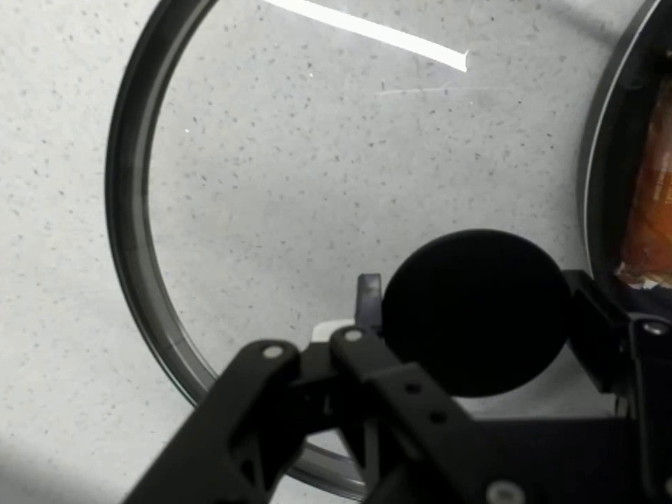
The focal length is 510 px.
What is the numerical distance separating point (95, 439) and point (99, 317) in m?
0.10

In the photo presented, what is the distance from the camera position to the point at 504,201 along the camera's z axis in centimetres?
27.4

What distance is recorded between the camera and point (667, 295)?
264mm

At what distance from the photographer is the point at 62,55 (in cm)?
28.2

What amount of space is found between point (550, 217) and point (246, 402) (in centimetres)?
22.5

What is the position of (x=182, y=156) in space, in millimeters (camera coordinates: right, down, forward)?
(-85, -53, 292)

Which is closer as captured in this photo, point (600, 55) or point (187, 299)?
point (600, 55)

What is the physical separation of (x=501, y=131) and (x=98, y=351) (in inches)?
11.24

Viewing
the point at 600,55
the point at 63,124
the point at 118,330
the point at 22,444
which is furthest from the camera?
the point at 22,444

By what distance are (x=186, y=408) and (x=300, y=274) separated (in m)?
0.13

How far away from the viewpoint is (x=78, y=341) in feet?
1.14

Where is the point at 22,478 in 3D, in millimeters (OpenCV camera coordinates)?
(-227, 165, 395)

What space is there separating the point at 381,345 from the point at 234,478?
47 millimetres

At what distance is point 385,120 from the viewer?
269 mm

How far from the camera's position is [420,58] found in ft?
0.84

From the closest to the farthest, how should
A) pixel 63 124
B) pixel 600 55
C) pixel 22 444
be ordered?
1. pixel 600 55
2. pixel 63 124
3. pixel 22 444

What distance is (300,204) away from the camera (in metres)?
0.29

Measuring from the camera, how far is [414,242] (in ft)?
0.95

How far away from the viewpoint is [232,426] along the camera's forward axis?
9.4cm

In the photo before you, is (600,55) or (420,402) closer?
(420,402)

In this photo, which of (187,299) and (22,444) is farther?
(22,444)

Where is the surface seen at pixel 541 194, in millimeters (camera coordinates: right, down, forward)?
(112, -31, 270)

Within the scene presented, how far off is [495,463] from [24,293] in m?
0.34
